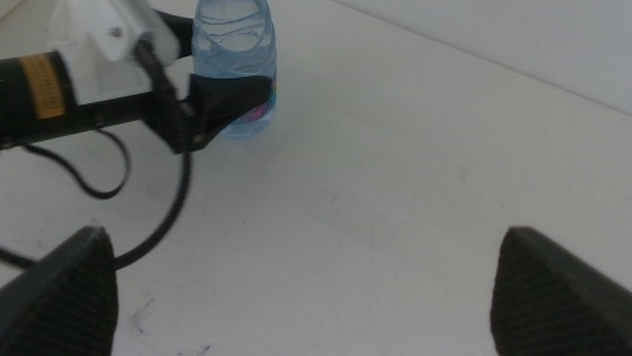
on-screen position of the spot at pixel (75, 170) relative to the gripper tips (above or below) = above
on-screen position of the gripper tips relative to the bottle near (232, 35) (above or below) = below
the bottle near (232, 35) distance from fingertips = 327 mm
